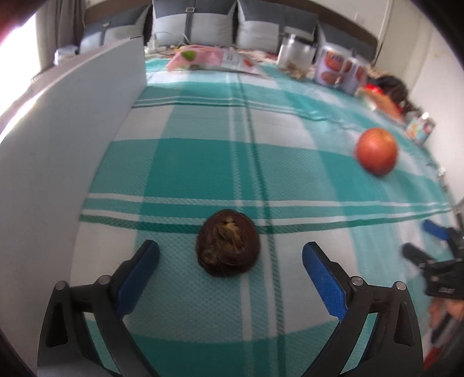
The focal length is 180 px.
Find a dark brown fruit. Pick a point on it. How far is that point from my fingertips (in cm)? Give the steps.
Where the fingertips would meet: pixel (229, 238), depth: about 13.1 cm
Dark brown fruit: pixel (228, 240), depth: about 10.0 cm
Ahead = object depth - fingertip depth = 10.0 - 13.1 = -3.1 cm
Right of the fingertips: about -0.1 cm
Down from the fingertips: about -0.7 cm
Distance = sqrt(ahead^2 + right^2 + down^2) = sqrt((-3.1)^2 + (-0.1)^2 + (-0.7)^2) = 3.2 cm
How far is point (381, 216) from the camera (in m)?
0.14
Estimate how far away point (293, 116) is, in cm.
22.9
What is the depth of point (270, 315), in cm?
9.2
